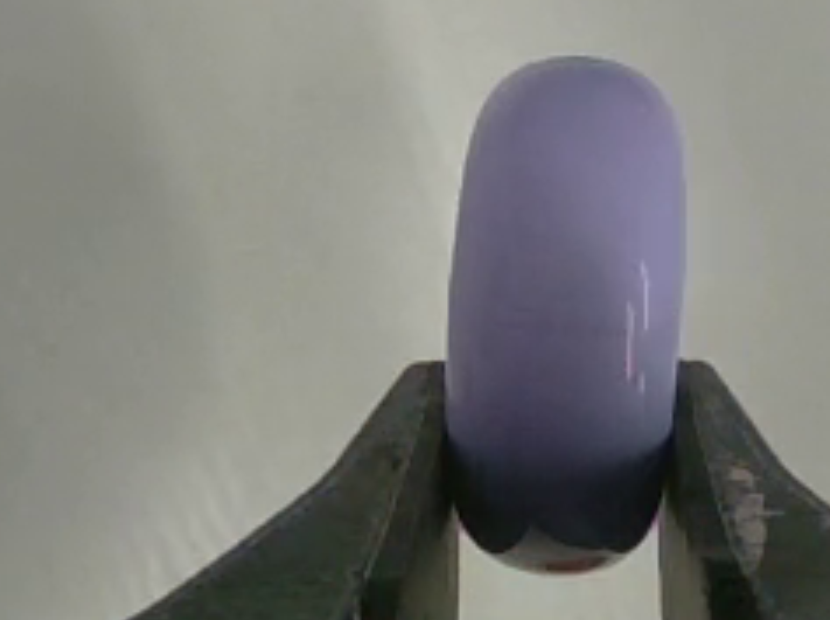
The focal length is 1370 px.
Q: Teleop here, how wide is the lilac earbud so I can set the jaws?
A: Probably around 1.9 centimeters.
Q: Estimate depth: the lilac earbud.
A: The camera is 11.2 centimeters from the lilac earbud.
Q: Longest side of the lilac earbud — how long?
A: I'd put the lilac earbud at 4.4 centimeters.
